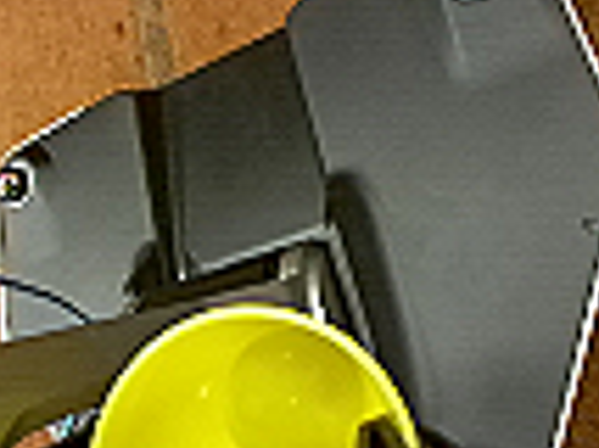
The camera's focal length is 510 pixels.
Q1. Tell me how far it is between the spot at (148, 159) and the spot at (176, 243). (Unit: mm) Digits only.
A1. 98

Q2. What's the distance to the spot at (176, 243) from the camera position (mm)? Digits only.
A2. 561

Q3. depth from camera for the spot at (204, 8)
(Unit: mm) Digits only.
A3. 863

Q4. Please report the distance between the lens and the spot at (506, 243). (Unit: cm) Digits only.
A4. 41.0

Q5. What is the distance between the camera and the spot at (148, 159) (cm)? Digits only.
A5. 56.8

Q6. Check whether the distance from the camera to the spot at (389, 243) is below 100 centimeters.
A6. yes

